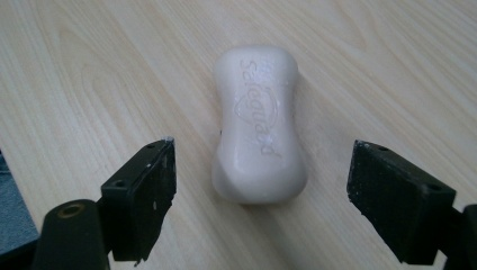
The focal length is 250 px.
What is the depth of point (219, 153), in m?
0.130
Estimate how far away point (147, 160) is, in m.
0.078
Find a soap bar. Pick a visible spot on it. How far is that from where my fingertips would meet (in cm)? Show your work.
Where the fingertips would meet: at (257, 149), depth ≈ 11.2 cm
Soap bar: at (259, 126), depth ≈ 12.6 cm
Ahead = object depth − fingertip depth = 12.6 − 11.2 = 1.4 cm
Right of the fingertips ≈ 0.2 cm
Down from the fingertips ≈ -1.1 cm
Total distance = √(ahead² + right² + down²) = √(1.4² + 0.2² + (-1.1)²) = 1.8 cm
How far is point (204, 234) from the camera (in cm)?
14.0
